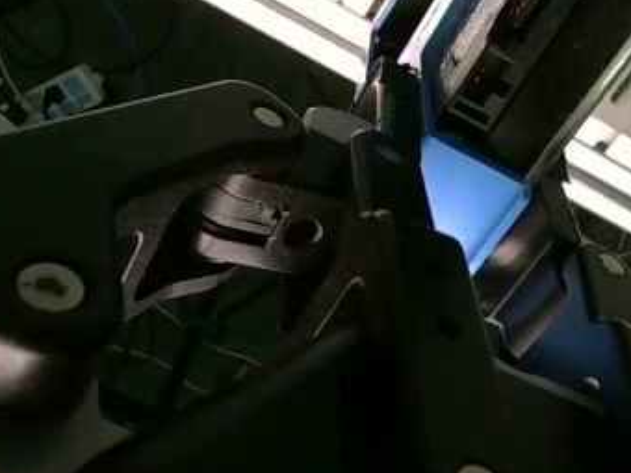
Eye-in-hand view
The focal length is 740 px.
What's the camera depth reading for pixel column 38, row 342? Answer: 6.7 cm.
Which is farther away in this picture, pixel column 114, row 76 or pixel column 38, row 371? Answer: Pixel column 114, row 76.
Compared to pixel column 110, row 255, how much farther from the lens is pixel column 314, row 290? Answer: 3.3 cm.
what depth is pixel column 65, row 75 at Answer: 135.7 cm.
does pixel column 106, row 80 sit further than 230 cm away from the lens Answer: No.
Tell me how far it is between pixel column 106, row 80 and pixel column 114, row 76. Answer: 1.7 cm.
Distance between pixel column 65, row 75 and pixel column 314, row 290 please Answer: 135.7 cm.
